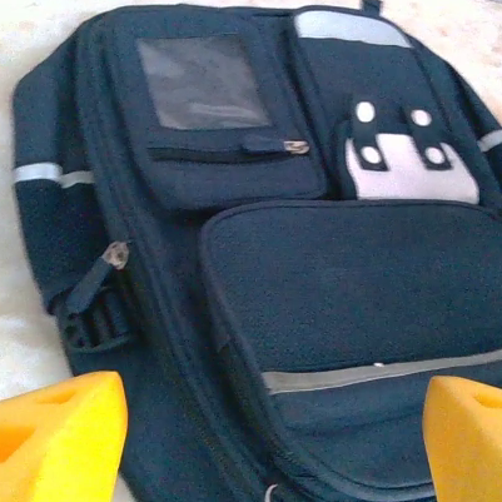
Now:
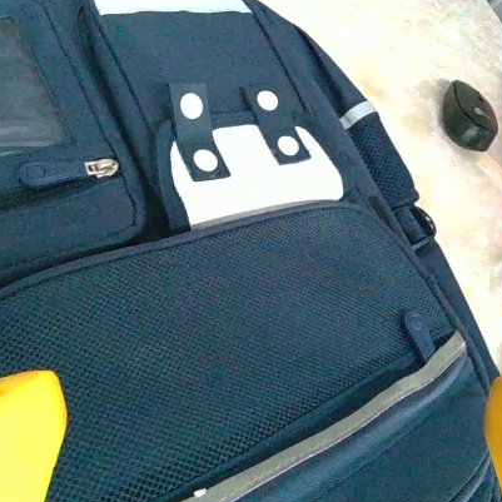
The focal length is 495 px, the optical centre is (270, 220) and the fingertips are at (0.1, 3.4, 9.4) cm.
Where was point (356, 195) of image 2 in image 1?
[489, 205]
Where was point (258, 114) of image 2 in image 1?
[412, 127]
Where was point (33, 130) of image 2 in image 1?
[248, 114]
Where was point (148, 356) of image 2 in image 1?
[334, 275]
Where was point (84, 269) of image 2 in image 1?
[289, 207]
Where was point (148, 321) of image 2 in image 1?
[333, 253]
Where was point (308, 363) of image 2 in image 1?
[451, 312]
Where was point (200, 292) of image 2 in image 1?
[368, 243]
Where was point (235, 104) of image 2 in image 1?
[395, 117]
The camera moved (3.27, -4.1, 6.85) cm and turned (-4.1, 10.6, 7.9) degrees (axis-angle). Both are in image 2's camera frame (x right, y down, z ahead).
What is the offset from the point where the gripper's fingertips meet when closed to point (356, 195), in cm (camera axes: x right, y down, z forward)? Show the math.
Same point in image 1: (489, 205)
Lens distortion: small
Corrected for the turn = (489, 205) rotated by (4.1, -10.6, -7.9) degrees = (382, 149)
Parallax in y = 149 - 195 = -46 px
Pixels from centre = 149 - 220 = -71 px
Depth = (focal length · move down - pixels from centre · move ahead) / parallax = (495 · (-4.1) - (-71) · 6.85) / (-46) = (-2029.5 - (-486.35)) / (-46) = -1543.15 / (-46) = 33.5 cm
Right of the camera = (x - centre x) · depth / focal length = (356 - 270) · 33.5 / 495 = 5.8 cm
Down from the camera = (y - centre y) · depth / focal length = (195 - 220) · 33.5 / 495 = -1.7 cm
From the fingertips = (right, down, depth) - fingertips = (5.8, -1.7, 33.5) - (0.1, 3.4, 9.4) = (5.7, -5.1, 24.1) cm
Between the fingers? no
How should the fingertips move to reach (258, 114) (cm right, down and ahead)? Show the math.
Same point in image 1: (412, 127)
Lens distortion: small
Corrected for the turn = (412, 127) rotated by (4.1, -10.6, -7.9) degrees = (303, 81)
Parallax in x = 303 - 258 = 45 px
Pixels from centre = 303 - 270 = 33 px
Depth = (focal length · move right - pixels from centre · move ahead) / parallax = (495 · 3.27 - 33 · 6.85) / 45 = (1618.65 - 226.05) / 45 = 1392.6 / 45 = 30.9 cm
Right of the camera = (x - centre x) · depth / focal length = (258 - 270) · 30.9 / 495 = -0.7 cm
Down from the camera = (y - centre y) · depth / focal length = (114 - 220) · 30.9 / 495 = -6.6 cm
From the fingertips = (right, down, depth) - fingertips = (-0.7, -6.6, 30.9) - (0.1, 3.4, 9.4) = (-0.8, -10.0, 21.5) cm
Between the fingers? no
